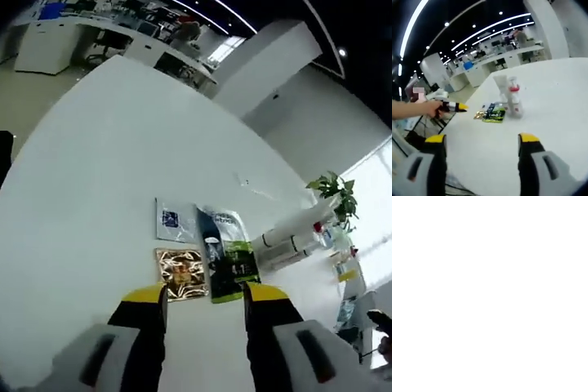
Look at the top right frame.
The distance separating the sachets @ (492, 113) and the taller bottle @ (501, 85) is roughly 0.6 feet.
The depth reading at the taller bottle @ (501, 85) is 1.1 feet.
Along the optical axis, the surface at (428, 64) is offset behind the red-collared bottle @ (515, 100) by 9.9 feet.
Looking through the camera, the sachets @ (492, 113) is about 1.5 feet away.
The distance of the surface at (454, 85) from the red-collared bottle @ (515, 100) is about 11.9 feet.
